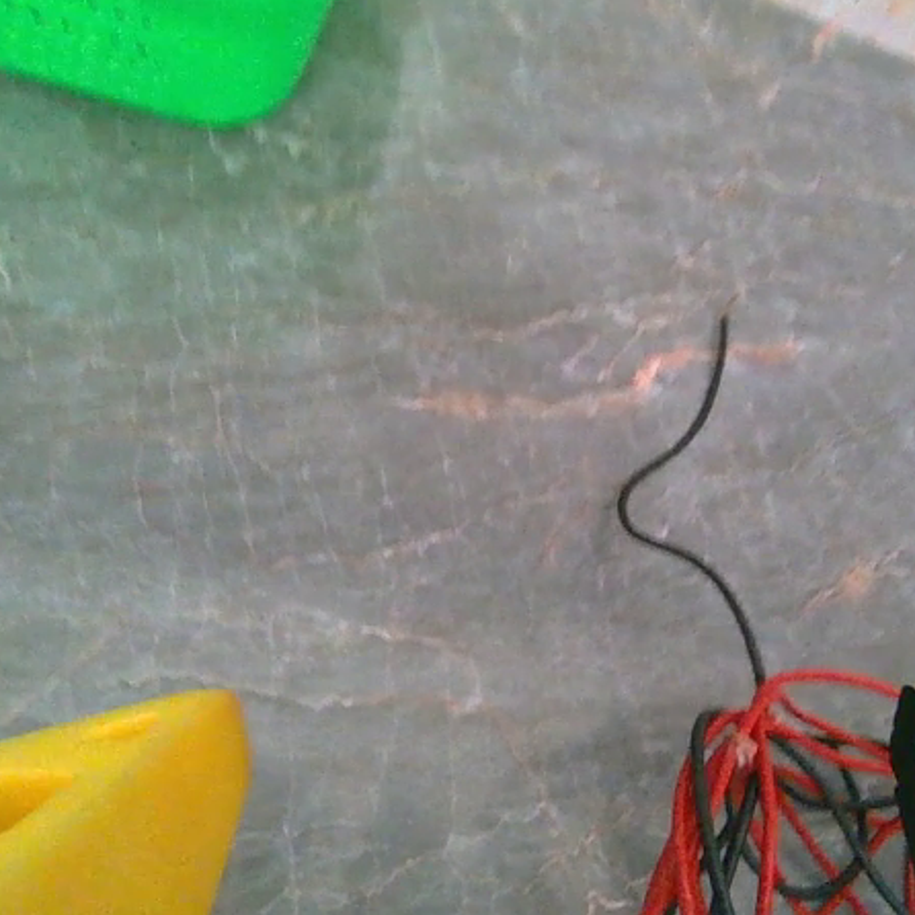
How far is the green basket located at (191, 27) in front of your fingers, counting only the gripper's forward direction? In cm, please. Roughly is fine.
19

Which way is the green basket from the gripper, left or right?
left

Homework: given the wrist camera view, must the robot's hand move up or down to point directly at the green basket?
up

